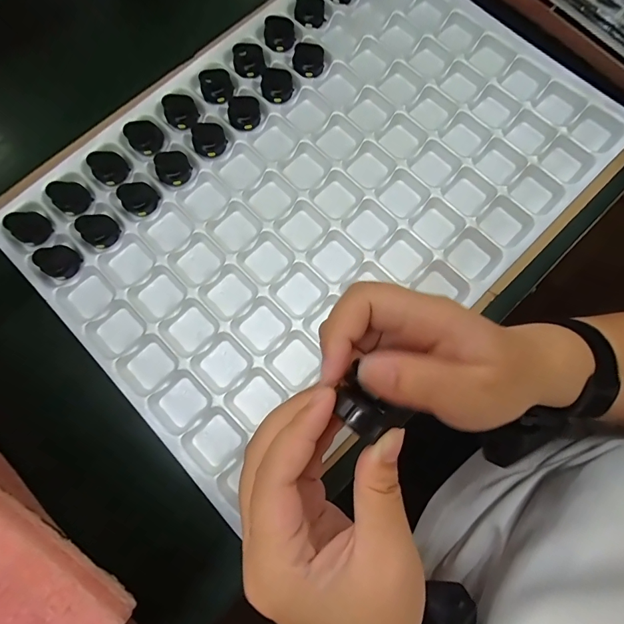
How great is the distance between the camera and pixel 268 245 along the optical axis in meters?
0.359

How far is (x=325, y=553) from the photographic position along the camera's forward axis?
160mm

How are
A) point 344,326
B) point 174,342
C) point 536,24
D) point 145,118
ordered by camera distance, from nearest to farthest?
point 344,326 < point 174,342 < point 145,118 < point 536,24

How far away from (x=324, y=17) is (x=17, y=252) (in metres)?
0.386

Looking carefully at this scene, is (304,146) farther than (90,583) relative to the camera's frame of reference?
Yes

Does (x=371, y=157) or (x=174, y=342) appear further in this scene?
(x=371, y=157)

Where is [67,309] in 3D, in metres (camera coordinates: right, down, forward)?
(-0.211, -0.002, 0.338)

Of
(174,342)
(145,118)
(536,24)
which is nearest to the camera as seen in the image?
(174,342)

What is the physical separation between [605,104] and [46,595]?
552 mm

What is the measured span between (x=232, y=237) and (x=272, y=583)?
0.920 ft

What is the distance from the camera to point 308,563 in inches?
6.07

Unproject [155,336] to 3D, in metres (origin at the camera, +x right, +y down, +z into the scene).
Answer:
(-0.132, 0.021, 0.330)

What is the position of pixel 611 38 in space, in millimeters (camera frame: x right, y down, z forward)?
(282, -258, 370)

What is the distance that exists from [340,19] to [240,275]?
11.68 inches

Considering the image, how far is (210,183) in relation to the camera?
0.370 metres

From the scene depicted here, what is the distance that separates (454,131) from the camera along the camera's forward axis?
1.303ft

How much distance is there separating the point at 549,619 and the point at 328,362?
177 millimetres

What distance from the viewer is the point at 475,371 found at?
172 millimetres

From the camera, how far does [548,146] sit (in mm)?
372

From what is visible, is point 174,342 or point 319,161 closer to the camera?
point 174,342

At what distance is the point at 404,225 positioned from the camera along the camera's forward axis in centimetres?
35.2

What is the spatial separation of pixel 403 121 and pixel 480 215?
0.121 meters

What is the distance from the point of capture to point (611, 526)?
0.679 feet
